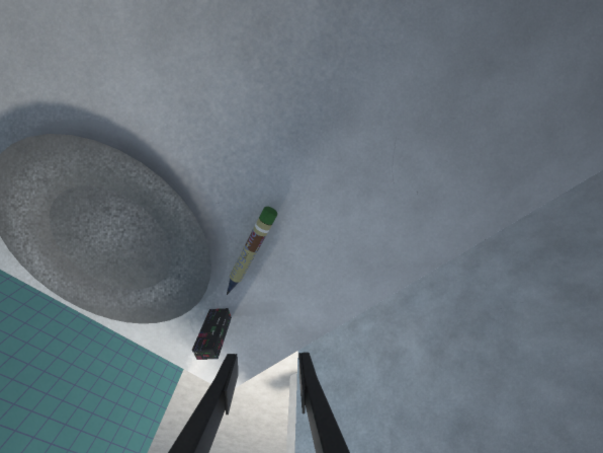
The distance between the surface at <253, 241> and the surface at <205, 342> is 0.148 m.
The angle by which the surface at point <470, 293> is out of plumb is 0°.
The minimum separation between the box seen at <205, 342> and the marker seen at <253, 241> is 0.035 m.
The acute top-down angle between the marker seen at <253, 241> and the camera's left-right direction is 61°.
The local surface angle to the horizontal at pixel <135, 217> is 0°.
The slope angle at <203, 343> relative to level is 90°.
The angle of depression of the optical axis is 63°.
